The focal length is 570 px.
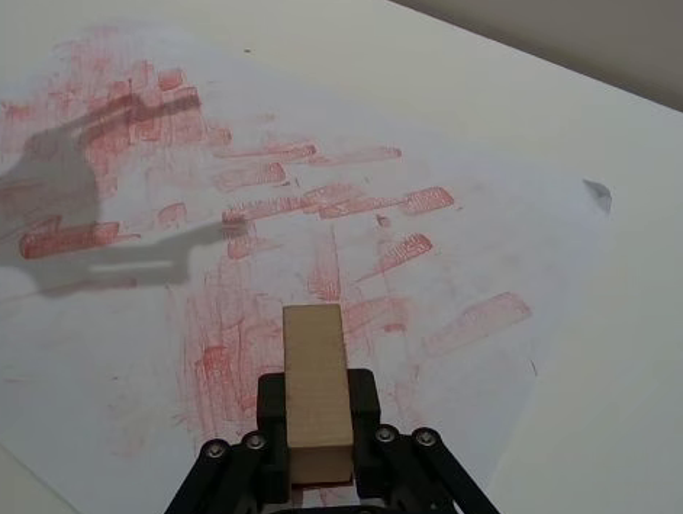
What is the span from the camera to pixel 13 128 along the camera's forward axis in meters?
0.27

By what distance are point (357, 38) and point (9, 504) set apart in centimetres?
26.6

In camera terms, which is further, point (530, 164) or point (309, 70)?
point (309, 70)

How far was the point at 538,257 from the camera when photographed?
0.23 m

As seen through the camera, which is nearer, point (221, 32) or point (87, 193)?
point (87, 193)

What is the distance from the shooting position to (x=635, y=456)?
18.7cm

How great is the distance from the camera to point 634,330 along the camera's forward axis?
0.21 meters

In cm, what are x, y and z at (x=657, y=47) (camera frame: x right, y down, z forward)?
(14.7, -9.8, 27.2)

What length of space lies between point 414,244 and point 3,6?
30.2cm

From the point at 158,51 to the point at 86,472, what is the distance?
0.23 m

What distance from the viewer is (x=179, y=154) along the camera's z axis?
0.26 meters

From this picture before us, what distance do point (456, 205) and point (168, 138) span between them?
0.14m

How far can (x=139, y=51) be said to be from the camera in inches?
12.15

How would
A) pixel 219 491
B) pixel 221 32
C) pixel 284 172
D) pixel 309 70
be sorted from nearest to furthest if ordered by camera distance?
pixel 219 491 < pixel 284 172 < pixel 309 70 < pixel 221 32

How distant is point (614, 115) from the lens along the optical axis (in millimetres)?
273

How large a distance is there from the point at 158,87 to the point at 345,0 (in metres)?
0.12

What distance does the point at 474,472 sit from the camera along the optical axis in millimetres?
180

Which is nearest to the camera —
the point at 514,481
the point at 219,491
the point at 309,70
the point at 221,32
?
the point at 219,491

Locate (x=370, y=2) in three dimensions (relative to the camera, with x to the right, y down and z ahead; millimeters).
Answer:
(17, -149, 331)

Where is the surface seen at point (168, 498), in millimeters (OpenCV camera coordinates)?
(-53, 75, 174)

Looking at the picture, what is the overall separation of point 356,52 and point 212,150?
3.92 inches

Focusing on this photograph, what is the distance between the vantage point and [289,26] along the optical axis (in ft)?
1.05

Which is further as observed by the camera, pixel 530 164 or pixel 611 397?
pixel 530 164
